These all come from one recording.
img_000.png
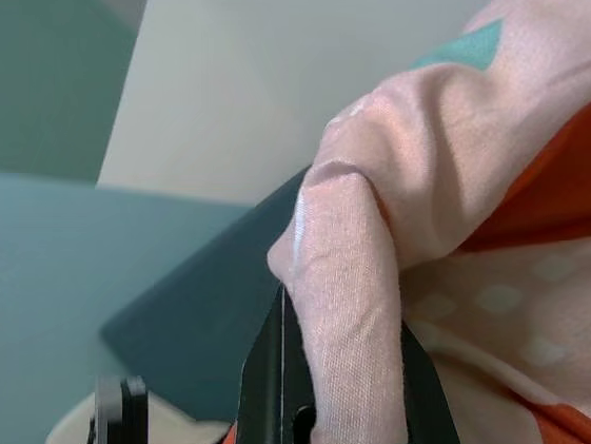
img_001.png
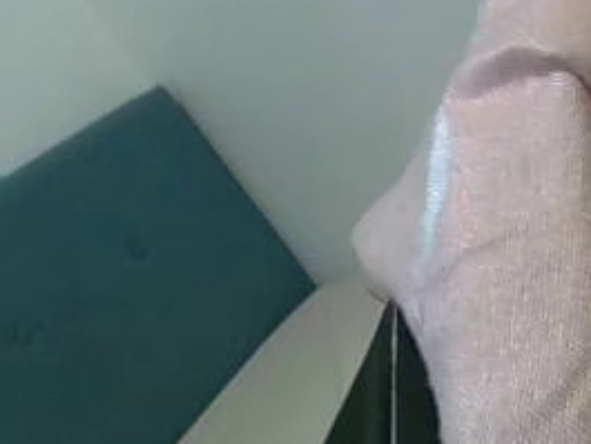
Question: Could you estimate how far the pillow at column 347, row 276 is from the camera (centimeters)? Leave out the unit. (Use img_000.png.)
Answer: 7

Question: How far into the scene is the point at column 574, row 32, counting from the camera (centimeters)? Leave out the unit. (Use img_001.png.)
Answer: 8

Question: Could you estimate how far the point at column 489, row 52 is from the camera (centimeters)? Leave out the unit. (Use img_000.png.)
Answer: 9

